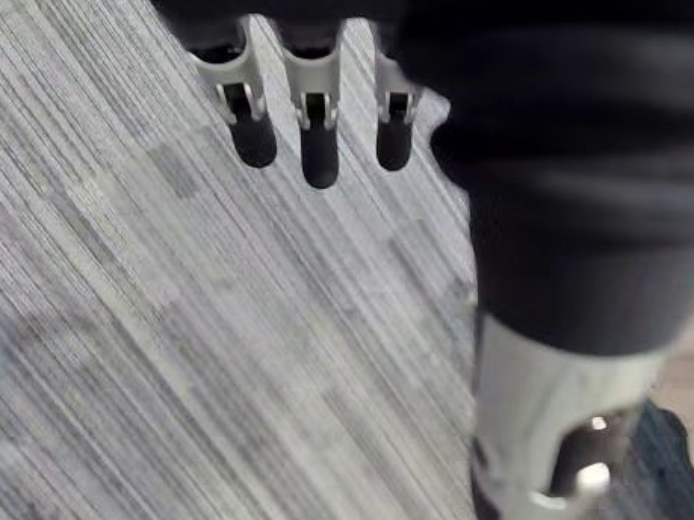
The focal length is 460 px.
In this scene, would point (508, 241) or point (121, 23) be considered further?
point (121, 23)

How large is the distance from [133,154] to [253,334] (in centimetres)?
26.8

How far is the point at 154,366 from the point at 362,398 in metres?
0.282

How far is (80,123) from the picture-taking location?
1.789ft

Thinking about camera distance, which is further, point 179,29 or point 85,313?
point 85,313

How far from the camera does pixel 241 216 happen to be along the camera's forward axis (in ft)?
2.035

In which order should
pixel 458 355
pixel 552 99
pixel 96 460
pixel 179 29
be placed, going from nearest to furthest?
pixel 552 99, pixel 179 29, pixel 96 460, pixel 458 355

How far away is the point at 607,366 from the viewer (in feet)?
0.207

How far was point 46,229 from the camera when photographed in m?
0.519

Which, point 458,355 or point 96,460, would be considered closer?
point 96,460

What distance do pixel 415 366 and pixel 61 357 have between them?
46.3 centimetres

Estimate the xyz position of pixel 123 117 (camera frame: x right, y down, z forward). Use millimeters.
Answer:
(-273, -176, 567)

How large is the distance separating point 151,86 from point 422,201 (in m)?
0.438

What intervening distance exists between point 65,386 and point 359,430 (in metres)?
0.365

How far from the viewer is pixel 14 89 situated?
51.9cm

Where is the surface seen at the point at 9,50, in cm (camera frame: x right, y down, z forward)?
(-37.6, -23.5, 52.0)

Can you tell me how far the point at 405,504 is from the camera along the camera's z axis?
2.232ft

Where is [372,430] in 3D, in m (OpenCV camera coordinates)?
(0.039, 0.243, 0.671)

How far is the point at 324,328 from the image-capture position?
25.84 inches

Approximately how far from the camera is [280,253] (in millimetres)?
640

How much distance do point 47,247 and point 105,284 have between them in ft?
0.229

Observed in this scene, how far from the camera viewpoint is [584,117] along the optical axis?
0.051m

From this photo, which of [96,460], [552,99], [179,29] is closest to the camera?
[552,99]
